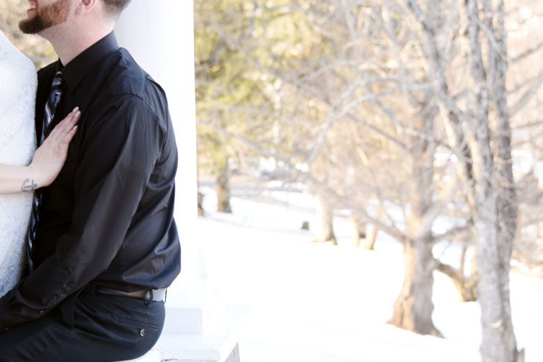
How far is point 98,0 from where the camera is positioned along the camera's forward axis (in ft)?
6.74

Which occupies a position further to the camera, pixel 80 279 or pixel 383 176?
pixel 383 176

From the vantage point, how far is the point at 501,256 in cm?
1076

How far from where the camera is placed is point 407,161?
53.3 feet

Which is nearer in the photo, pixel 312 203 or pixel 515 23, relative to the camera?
pixel 515 23

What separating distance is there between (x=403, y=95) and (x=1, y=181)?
13.5 m

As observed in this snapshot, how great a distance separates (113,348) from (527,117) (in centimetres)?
1440

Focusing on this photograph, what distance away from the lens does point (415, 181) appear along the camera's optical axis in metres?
16.1

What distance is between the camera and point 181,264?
267 cm

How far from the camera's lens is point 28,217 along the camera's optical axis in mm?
2112

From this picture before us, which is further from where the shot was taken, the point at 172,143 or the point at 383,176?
the point at 383,176

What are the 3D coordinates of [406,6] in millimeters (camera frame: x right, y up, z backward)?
(1459, 1892, -10571)

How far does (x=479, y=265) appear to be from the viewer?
10769mm

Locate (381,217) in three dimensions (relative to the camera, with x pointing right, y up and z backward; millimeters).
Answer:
(1895, -634, -17130)

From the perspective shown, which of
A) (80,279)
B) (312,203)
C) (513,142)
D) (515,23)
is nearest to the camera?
(80,279)

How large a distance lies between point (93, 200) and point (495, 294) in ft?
30.1

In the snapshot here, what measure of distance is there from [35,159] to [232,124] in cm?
1619

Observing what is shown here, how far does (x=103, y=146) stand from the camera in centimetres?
194

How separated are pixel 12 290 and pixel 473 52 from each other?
28.7 ft

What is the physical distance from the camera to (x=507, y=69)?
1070 centimetres

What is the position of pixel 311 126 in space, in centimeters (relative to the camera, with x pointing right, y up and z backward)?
(66, 90, -1622)

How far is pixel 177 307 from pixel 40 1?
1.01 m

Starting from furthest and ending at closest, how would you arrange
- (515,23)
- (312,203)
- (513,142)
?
1. (312,203)
2. (515,23)
3. (513,142)
